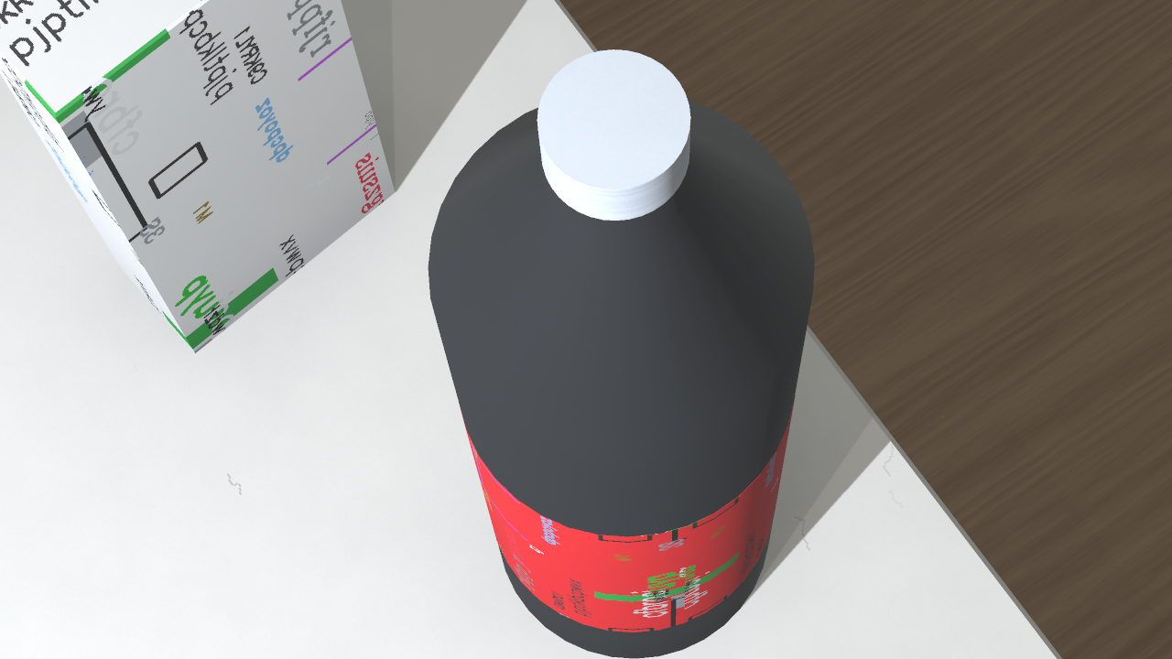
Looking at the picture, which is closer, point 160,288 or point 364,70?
point 160,288

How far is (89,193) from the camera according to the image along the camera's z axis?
0.667 m

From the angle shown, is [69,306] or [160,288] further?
[69,306]

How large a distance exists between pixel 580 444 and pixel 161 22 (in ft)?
0.577

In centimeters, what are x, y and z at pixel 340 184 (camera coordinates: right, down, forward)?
(-8.0, -4.7, 74.4)

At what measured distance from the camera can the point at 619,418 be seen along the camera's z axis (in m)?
0.500

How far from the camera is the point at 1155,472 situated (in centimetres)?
146.3

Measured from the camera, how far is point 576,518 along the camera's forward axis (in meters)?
0.570

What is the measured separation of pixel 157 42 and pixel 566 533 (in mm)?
166

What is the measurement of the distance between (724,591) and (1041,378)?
84.7 centimetres

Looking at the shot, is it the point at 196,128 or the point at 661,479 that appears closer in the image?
the point at 661,479

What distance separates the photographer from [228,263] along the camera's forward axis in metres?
0.729

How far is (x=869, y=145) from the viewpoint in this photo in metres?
1.546

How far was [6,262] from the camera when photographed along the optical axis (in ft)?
2.553

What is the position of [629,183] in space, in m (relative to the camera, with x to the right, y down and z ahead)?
(0.008, -0.028, 0.443)

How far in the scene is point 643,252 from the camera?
18.46 inches

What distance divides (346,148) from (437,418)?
0.095m

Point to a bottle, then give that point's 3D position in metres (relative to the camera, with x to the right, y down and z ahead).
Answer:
[625, 351], at (0.008, 0.005, 0.487)
